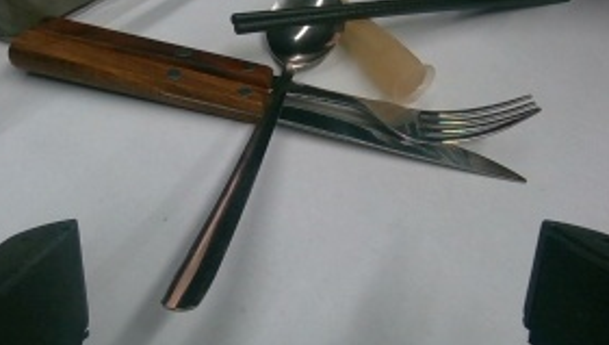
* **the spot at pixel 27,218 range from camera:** 5.5 inches
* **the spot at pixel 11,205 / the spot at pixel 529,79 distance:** 9.4 inches
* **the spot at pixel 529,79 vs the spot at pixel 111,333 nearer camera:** the spot at pixel 111,333
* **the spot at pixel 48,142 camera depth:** 6.3 inches
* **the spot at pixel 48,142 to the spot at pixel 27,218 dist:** 1.3 inches
